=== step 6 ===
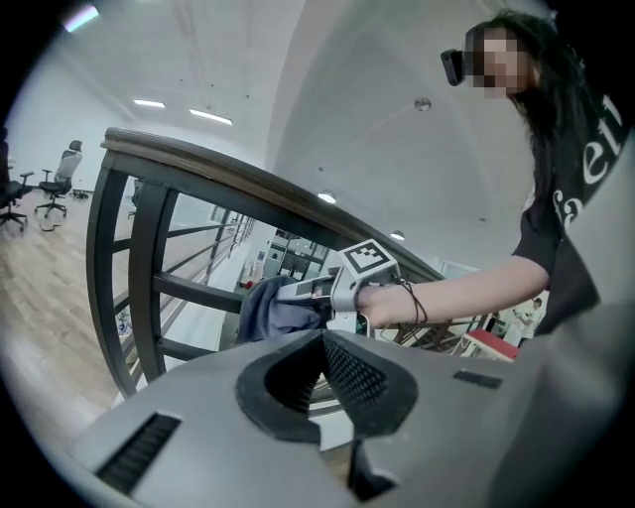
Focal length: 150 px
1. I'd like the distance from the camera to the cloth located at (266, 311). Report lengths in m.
0.234 meters
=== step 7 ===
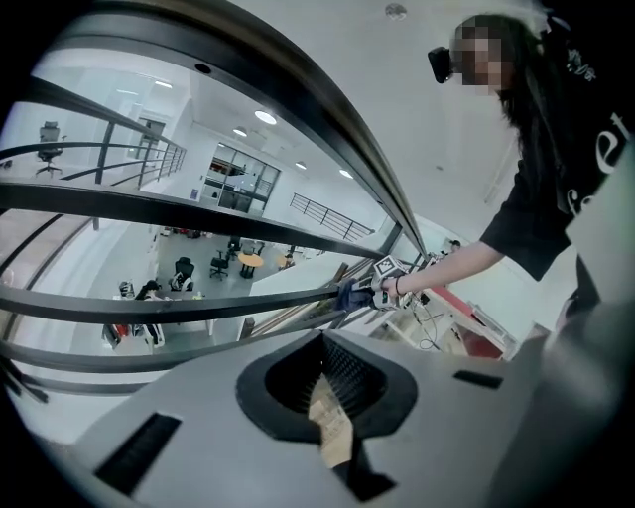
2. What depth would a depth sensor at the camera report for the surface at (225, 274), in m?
5.169 meters
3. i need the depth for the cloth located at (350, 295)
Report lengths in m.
0.543 meters
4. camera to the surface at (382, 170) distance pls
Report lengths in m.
0.310 meters
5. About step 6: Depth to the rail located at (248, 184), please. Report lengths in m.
0.219 meters
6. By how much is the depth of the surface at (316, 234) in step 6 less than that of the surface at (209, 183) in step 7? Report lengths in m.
5.465 meters
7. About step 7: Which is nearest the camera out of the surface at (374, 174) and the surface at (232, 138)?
the surface at (374, 174)
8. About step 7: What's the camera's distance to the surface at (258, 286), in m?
2.398 meters
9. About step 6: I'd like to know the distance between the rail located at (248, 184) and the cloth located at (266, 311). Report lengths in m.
0.211 meters
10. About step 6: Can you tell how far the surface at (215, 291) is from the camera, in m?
0.262 meters
